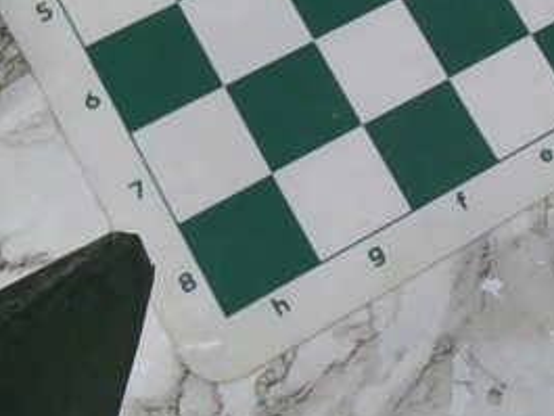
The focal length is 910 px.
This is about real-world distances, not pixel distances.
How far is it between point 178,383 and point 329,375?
0.051 metres

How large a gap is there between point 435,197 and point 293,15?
87 millimetres

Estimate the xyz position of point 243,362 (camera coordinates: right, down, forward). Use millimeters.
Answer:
(-10, 52, 321)

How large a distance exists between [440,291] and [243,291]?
69mm

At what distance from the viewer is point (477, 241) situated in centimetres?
32.4

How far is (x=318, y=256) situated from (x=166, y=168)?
63 millimetres

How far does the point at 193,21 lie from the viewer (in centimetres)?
34.4

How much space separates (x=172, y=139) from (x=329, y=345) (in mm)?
92

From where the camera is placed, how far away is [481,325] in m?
0.319

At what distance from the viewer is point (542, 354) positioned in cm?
31.6

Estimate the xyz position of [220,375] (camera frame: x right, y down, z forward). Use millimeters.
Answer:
(-17, 56, 321)

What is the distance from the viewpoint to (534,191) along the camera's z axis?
32.4 cm

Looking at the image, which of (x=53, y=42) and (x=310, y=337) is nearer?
(x=310, y=337)

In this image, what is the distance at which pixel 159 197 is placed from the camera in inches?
13.14

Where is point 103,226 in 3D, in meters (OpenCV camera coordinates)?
(-0.058, 0.006, 0.335)

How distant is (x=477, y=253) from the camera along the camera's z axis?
32.4 centimetres

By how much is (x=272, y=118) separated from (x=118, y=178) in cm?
5.8

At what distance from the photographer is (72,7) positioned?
347 millimetres

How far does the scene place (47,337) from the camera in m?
0.121
